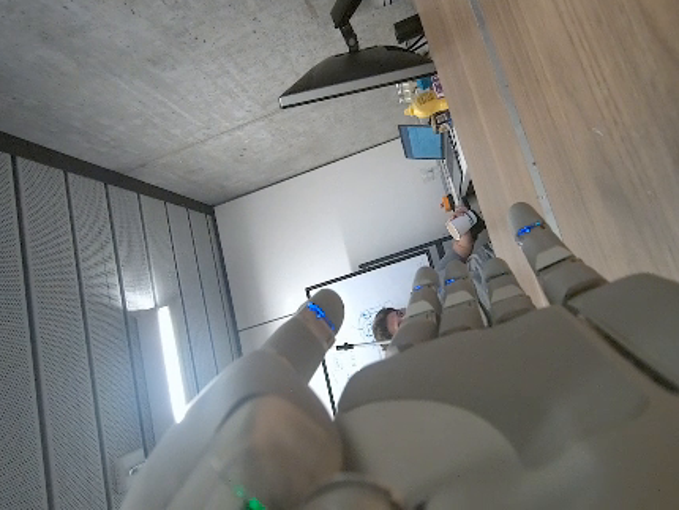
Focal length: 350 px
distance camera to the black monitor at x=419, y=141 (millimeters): 1717
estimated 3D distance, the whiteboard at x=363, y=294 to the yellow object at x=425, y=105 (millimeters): 1086
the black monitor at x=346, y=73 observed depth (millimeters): 857
